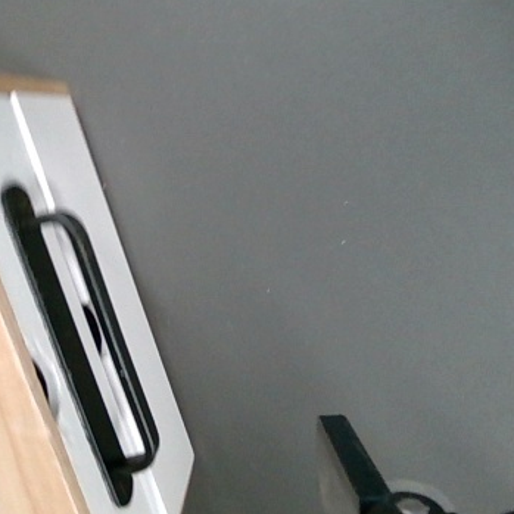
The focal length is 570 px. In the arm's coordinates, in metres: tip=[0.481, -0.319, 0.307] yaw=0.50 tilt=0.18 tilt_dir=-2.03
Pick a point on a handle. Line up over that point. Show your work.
Handle: pixel (108, 311)
Spot straight below the gripper: (232, 241)
Error right in the image ≈ -0.059 m
Error up in the image ≈ -0.010 m
Image right, in the arm's axes = (cos(yaw), sin(yaw)) = (cos(0.50), sin(0.50)) = (0.878, 0.479)
Image up, in the arm's axes = (-sin(yaw), cos(yaw)) = (-0.479, 0.878)
Move = error right × image right + error up × image up = -0.059 × (0.878, 0.479) + (-0.010) × (-0.479, 0.878) = (-0.047, -0.037) m
New position = tip + move = (0.481, -0.319) + (-0.047, -0.037) = (0.434, -0.356) m
Distance to move = √((-0.047)² + (-0.037)²) = 0.060 m
Lined up before moving (within 0.02 m)? 0.060 ≥ 0.02, so no
